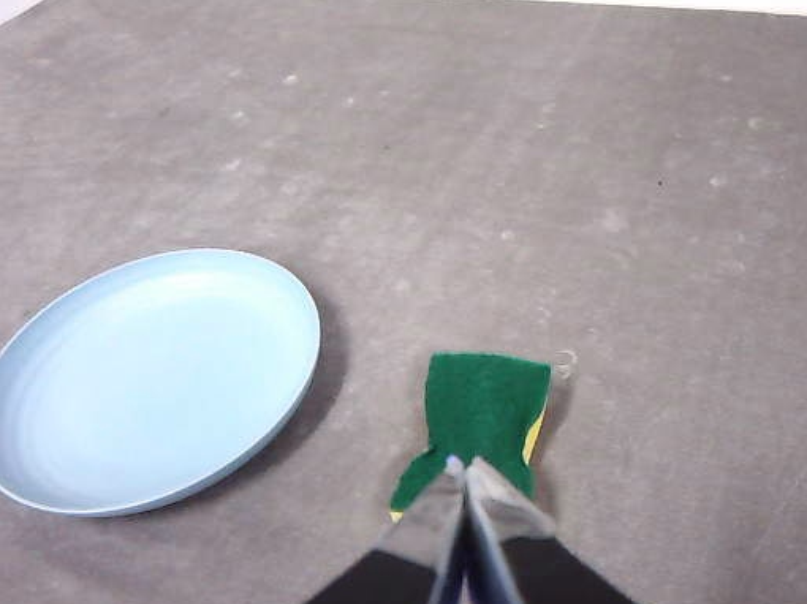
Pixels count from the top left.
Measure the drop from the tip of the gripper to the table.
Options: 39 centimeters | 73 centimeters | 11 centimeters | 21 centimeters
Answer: 21 centimeters
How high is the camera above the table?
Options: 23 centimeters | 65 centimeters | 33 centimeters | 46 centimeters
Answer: 33 centimeters
